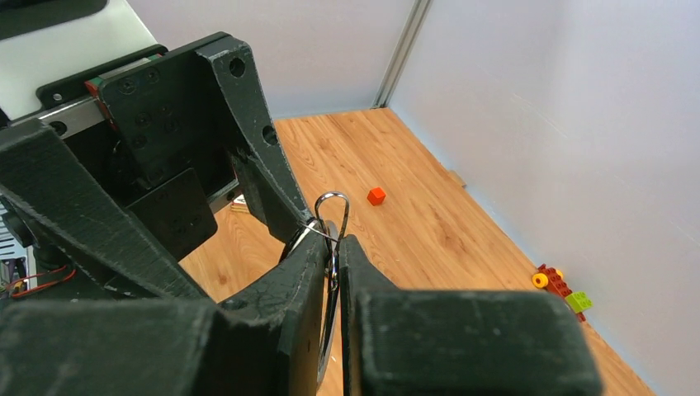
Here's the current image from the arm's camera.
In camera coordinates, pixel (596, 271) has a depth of 66.1 cm.
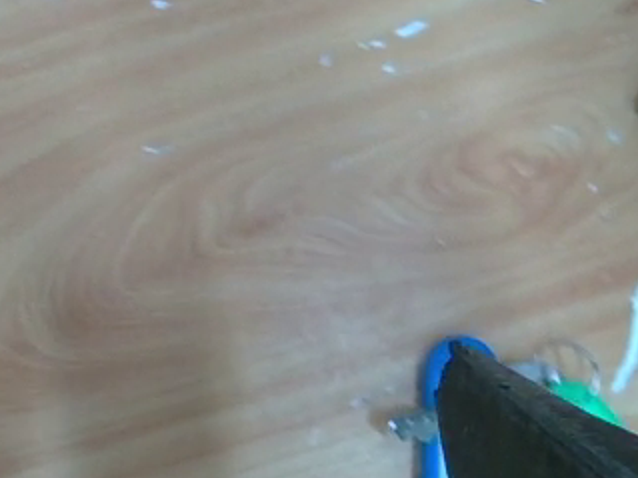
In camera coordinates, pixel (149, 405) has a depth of 22.2 cm.
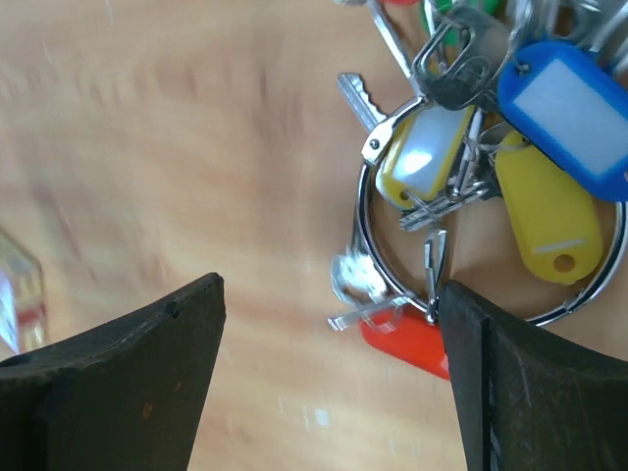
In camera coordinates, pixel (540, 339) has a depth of 8.4 cm.
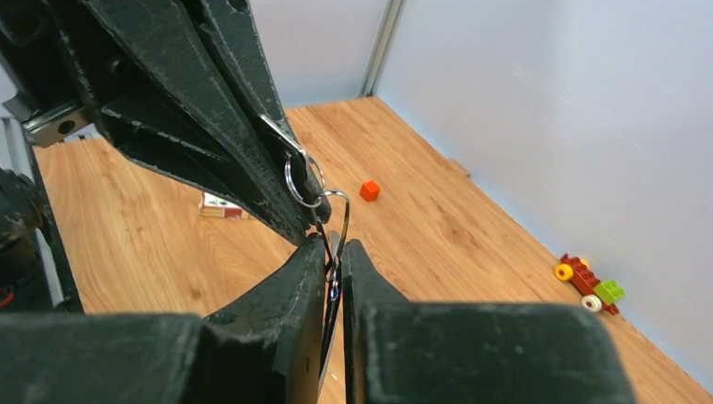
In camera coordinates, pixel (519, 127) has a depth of 75.4 cm.
